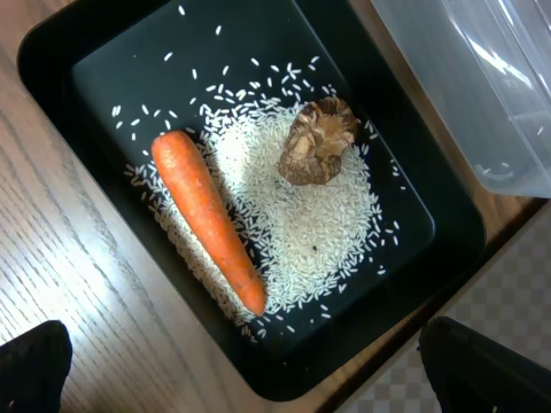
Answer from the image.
Does the black tray located at column 92, row 67 show up to the right of the hand in the frame? (Y/N)
Answer: N
Keeping the black tray located at column 92, row 67 where it is, which way must the carrot located at column 177, row 156 be moved to reach it, right or left?
Answer: Left
Which vertical direction in image space decreases the gripper's distance from the black tray located at column 92, row 67?
Answer: Up
In this photo, which way must the carrot located at column 177, row 156 travel vertically to reach the black tray located at column 92, row 67: up or down?
Answer: Up
moving the gripper 30 cm forward: do the fingertips end up past the black tray located at column 92, row 67? (Y/N)
Answer: Y
